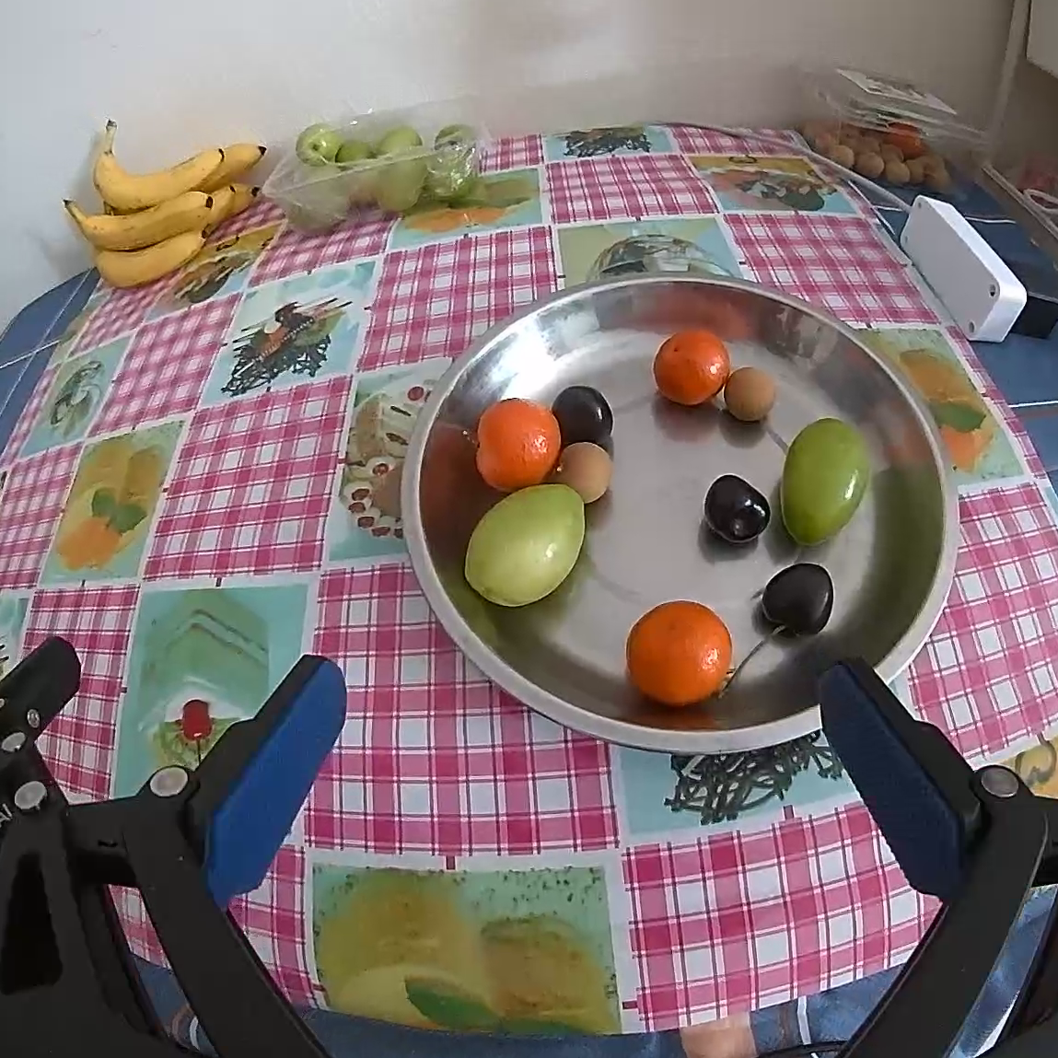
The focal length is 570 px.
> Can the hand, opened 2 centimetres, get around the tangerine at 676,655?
Nope
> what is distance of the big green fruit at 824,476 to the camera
The camera is 21.2 centimetres from the big green fruit at 824,476.
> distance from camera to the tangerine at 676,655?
The camera is 18.0 centimetres from the tangerine at 676,655.
